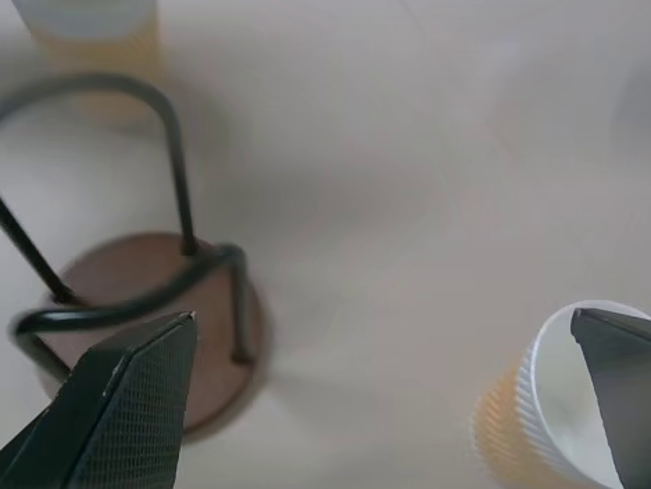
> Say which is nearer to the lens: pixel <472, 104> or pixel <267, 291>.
pixel <267, 291>
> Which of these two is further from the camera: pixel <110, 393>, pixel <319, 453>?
pixel <319, 453>
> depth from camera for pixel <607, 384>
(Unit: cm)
8.8
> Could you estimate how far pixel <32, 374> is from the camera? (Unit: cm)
25.9
